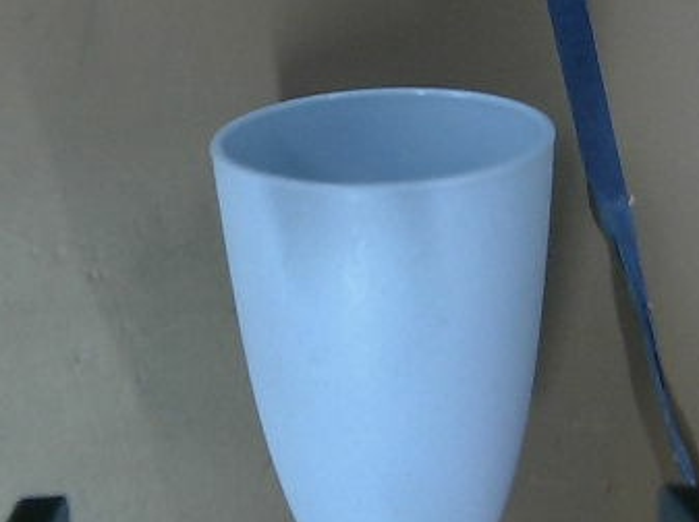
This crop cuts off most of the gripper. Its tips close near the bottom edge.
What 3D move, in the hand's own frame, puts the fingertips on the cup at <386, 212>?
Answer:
0.9 cm right / 4.3 cm up / 4.2 cm forward
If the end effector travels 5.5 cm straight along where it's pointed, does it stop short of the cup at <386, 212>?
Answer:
no
